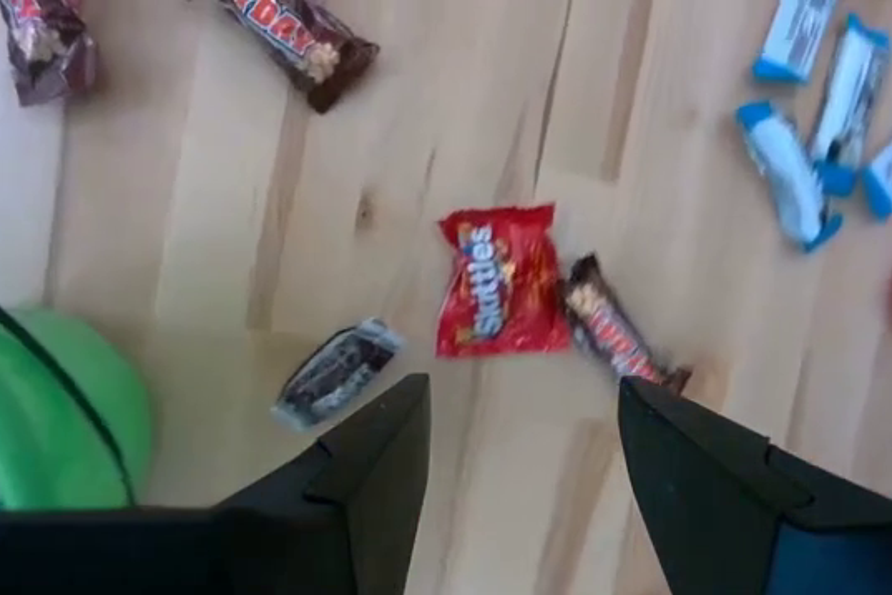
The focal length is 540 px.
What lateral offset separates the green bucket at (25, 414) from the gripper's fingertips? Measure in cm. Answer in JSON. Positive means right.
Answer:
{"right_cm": -13.3}
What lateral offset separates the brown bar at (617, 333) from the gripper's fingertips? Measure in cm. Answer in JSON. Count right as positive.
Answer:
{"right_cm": 5.8}
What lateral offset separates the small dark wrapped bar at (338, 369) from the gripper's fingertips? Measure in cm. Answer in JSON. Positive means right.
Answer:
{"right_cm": -7.8}
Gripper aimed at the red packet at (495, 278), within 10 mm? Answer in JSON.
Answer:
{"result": false}
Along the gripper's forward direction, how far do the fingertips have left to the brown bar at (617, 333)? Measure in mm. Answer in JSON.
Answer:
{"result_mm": 149}
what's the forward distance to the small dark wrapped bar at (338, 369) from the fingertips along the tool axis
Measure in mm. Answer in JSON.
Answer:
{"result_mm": 137}
